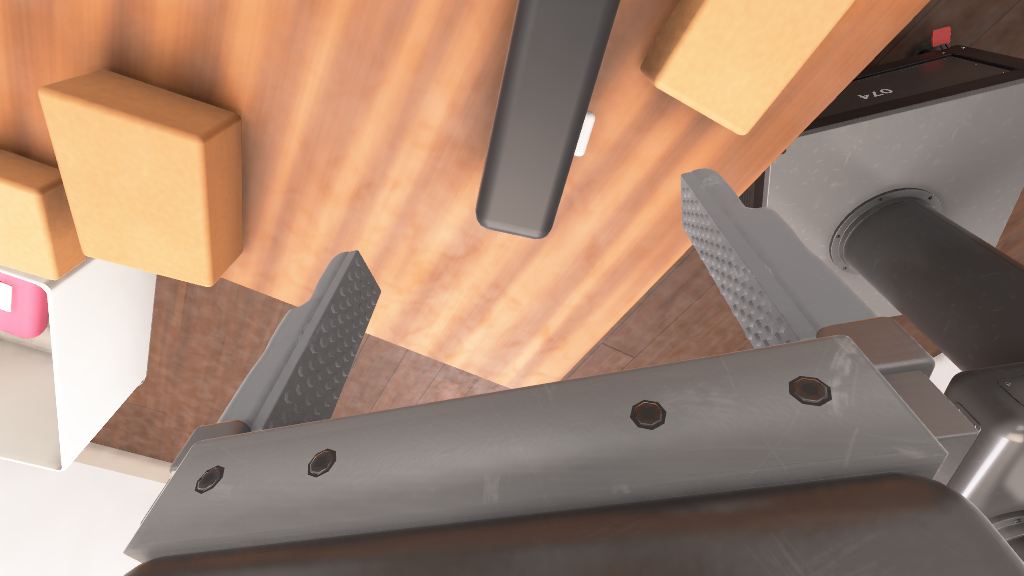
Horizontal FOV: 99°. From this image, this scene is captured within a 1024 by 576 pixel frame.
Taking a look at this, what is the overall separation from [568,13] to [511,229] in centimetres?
13.9

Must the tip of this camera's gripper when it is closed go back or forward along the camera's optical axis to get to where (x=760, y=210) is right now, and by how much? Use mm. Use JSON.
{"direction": "back", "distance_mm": 42}

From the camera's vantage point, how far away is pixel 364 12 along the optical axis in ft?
1.004

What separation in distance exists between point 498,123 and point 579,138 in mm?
57

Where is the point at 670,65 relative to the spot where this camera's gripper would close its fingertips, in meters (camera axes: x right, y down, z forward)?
(0.099, -0.124, 0.126)

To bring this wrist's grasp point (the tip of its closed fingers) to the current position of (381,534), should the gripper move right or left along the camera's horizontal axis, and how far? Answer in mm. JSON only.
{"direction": "left", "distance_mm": 19}

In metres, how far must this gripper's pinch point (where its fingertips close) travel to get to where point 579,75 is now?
0.172

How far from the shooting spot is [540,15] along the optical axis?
0.258 m

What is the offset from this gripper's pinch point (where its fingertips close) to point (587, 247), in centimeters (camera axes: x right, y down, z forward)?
(7.1, -2.1, 26.8)

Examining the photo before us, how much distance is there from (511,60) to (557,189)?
8.7 cm

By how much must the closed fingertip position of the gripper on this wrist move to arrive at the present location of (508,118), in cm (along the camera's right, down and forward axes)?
(-0.4, -9.3, 13.3)

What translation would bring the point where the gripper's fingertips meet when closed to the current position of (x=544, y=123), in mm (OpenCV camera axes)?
(20, -90, 134)

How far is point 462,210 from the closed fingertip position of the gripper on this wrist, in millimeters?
255

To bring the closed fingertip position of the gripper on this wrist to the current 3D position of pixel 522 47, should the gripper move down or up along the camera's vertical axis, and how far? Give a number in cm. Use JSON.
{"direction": "up", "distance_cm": 12.8}

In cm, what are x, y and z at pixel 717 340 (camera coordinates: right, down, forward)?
(69.4, 17.7, 148.8)

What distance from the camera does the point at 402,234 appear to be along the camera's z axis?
0.415 meters

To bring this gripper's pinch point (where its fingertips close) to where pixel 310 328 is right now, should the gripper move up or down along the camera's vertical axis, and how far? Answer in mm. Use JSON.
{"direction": "down", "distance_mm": 29}

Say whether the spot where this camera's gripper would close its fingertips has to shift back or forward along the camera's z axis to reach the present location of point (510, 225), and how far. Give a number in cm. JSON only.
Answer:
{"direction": "forward", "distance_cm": 16.9}

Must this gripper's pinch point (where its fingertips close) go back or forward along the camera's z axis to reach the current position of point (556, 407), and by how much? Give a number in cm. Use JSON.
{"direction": "back", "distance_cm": 8.8}

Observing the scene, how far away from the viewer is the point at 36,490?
5.601 ft
